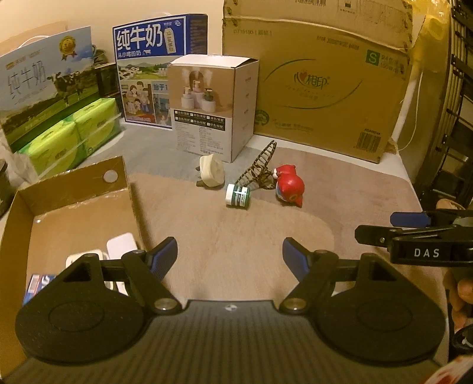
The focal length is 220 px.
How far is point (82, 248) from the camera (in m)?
0.251
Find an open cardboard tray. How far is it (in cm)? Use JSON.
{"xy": [74, 189], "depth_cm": 29.9}
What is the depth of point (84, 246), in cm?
25.5
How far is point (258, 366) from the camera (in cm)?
3.7
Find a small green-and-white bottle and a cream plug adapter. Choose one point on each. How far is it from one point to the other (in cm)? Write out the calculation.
Small green-and-white bottle: pixel (237, 198), depth ≈ 31.8 cm
Cream plug adapter: pixel (210, 172), depth ≈ 34.0 cm
Gap across the image ≈ 5.7 cm
Depth gap = 34.0 - 31.8 = 2.2 cm
Total distance = √(gap across the image² + depth gap²) = √(5.7² + 2.2²) = 6.1 cm
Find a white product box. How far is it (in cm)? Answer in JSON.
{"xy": [211, 109], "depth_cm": 36.1}
